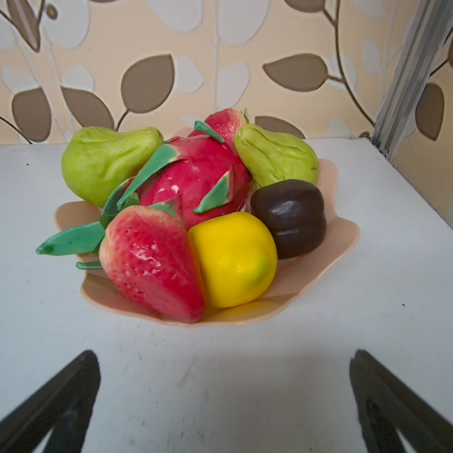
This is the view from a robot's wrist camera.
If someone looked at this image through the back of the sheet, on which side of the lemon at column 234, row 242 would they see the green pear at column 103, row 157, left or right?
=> right
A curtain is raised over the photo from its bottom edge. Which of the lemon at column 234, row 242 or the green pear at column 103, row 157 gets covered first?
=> the lemon
